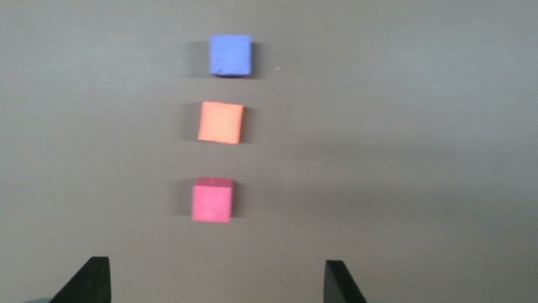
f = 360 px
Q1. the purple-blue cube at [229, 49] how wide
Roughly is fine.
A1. 6 cm.

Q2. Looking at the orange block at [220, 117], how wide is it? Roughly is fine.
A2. 6 cm.

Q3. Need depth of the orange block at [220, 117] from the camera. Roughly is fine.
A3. 58 cm.

